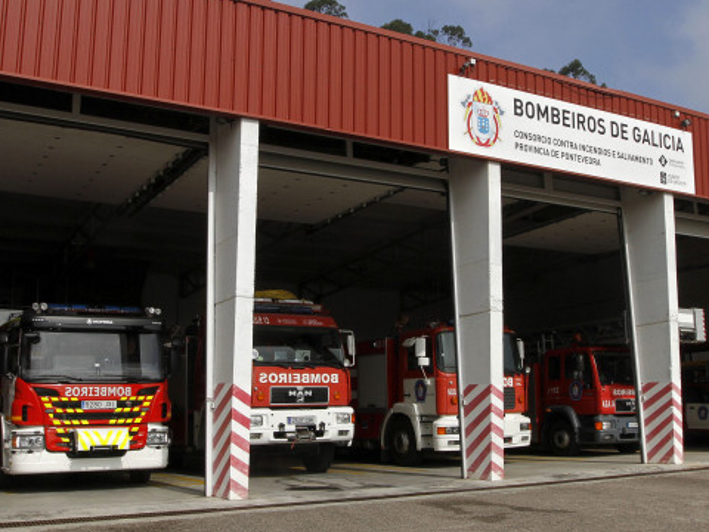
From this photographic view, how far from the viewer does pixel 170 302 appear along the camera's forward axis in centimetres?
2484

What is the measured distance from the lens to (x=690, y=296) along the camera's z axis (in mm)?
20428

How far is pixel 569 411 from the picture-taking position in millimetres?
16466

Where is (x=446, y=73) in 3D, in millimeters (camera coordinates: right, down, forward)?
(1398, -2917, 12022)

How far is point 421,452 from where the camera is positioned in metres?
14.6

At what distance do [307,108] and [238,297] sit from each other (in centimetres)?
282

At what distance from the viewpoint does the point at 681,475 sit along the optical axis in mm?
11961

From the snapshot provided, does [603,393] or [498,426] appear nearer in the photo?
[498,426]

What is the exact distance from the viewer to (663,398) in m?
13.5

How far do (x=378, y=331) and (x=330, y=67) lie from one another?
17.0 metres

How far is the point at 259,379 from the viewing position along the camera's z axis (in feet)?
37.8

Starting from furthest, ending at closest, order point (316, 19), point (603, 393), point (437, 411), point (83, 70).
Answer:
point (603, 393)
point (437, 411)
point (316, 19)
point (83, 70)

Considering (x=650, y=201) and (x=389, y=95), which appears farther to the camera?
(x=650, y=201)

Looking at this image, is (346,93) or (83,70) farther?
(346,93)

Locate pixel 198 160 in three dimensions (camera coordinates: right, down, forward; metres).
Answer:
(-2.31, -1.57, 11.87)

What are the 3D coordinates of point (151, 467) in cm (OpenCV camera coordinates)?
(-269, 267, 1062)

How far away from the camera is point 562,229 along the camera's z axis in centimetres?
1771

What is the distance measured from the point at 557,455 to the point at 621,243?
198 inches

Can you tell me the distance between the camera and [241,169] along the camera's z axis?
32.8ft

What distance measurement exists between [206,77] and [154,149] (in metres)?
1.95

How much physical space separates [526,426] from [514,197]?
13.0 ft

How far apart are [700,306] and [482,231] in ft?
35.3

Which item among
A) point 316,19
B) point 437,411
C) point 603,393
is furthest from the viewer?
point 603,393
